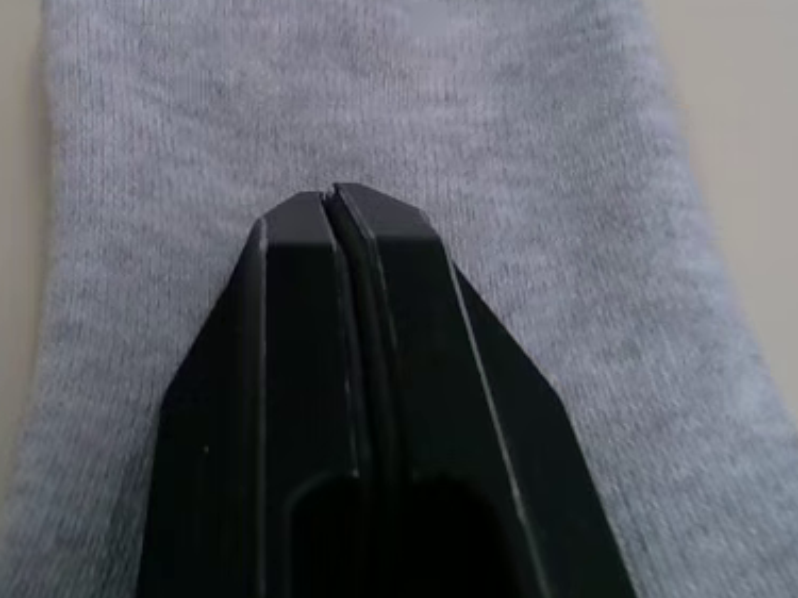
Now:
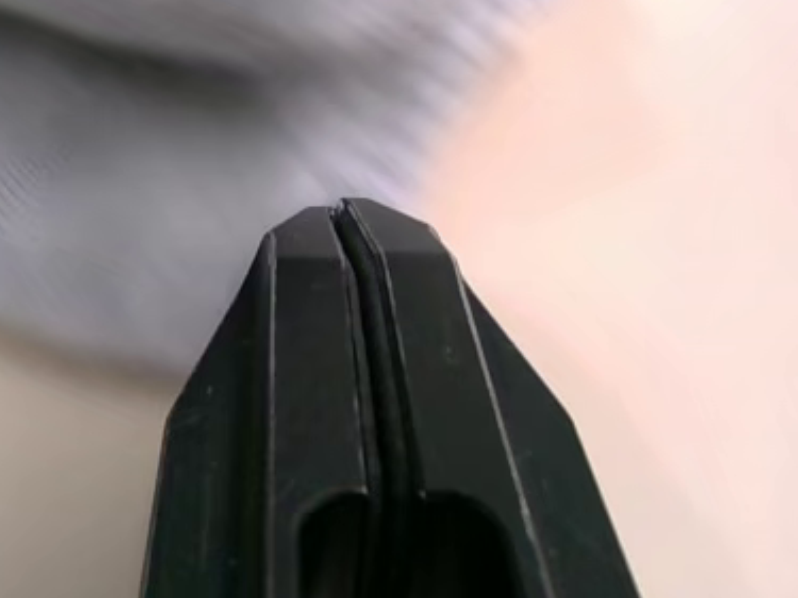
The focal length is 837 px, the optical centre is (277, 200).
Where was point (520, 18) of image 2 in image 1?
moved
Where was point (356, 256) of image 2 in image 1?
on the gripper
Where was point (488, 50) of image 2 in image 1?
moved
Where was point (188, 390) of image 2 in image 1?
on the gripper
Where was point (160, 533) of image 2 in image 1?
on the gripper
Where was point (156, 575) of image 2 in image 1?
on the gripper
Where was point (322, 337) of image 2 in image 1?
on the gripper
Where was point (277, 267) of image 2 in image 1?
on the gripper
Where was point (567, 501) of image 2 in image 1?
on the gripper
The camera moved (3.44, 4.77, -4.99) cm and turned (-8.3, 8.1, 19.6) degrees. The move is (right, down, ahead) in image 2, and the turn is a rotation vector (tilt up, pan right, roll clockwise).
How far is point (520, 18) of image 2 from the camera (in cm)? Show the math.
Same point in image 1: it moved, so can't triangulate
Estimated depth ≈ 10.8 cm
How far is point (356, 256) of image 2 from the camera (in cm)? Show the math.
Same point in image 1: it moves with the camera, so can't triangulate
Estimated depth ≈ 7.6 cm
